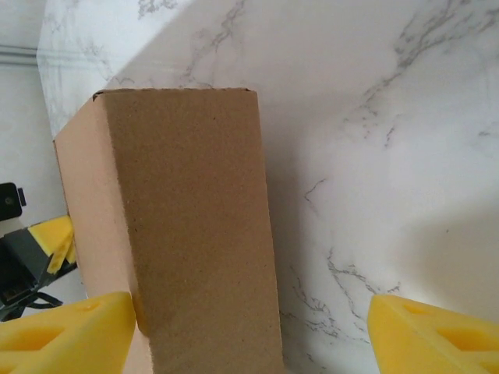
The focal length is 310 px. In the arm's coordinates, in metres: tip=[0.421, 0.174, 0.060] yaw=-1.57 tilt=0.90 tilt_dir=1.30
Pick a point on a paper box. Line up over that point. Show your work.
Paper box: pixel (195, 234)
Spot straight below the gripper: (341, 264)
Offset right in the image ≈ -0.017 m
Offset up in the image ≈ 0.022 m
Image right, in the arm's axes = (cos(yaw), sin(yaw)) = (cos(-1.57), sin(-1.57)) = (0.001, -1.000)
Image up, in the arm's axes = (-sin(yaw), cos(yaw)) = (1.000, 0.001)
Move = offset right * image right + offset up * image up = -0.017 * (0.001, -1.000) + 0.022 * (1.000, 0.001) = (0.022, 0.017) m
New position = tip + move = (0.421, 0.174) + (0.022, 0.017) = (0.443, 0.191) m
Distance to move = sqrt(0.022^2 + 0.017^2) = 0.028 m
Lined up already (within 0.02 m)? 0.028 >= 0.02, so no
